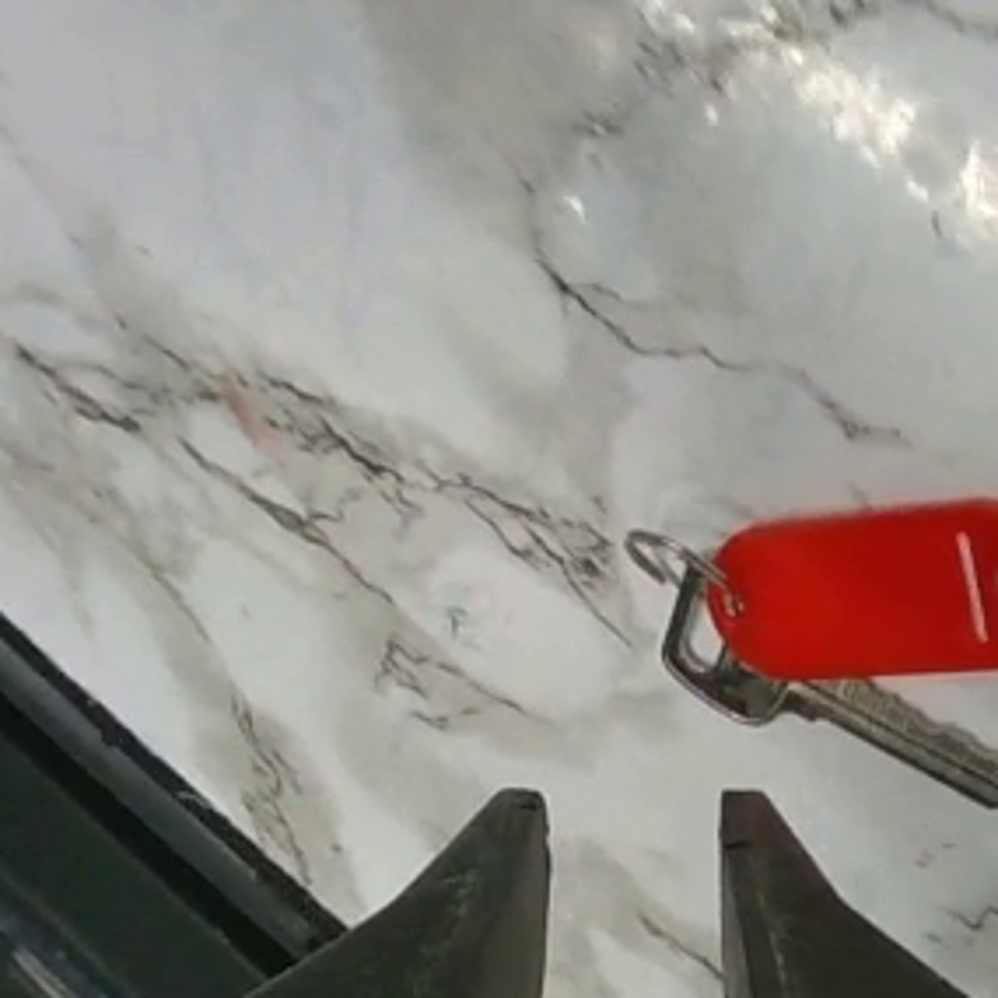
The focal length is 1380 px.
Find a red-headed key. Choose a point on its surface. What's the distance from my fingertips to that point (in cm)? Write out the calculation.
Where the fingertips would meet: pixel (628, 820), depth: about 14.9 cm
Red-headed key: pixel (936, 586), depth: about 17.2 cm
Forward = object depth - fingertip depth = 17.2 - 14.9 = 2.3 cm
Right of the fingertips: about 3.7 cm
Down from the fingertips: about -2.6 cm
Straight-line distance = sqrt(forward^2 + right^2 + down^2) = sqrt(2.3^2 + 3.7^2 + (-2.6)^2) = 5.1 cm
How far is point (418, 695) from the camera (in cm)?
23.3
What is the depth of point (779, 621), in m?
0.185
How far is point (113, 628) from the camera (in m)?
0.269
